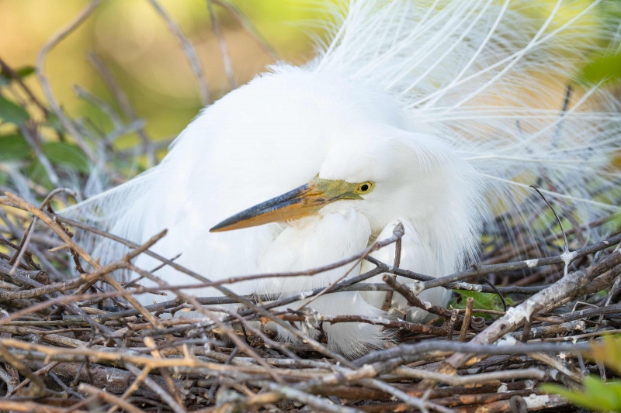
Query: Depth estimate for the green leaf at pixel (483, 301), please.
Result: approx. 753 mm
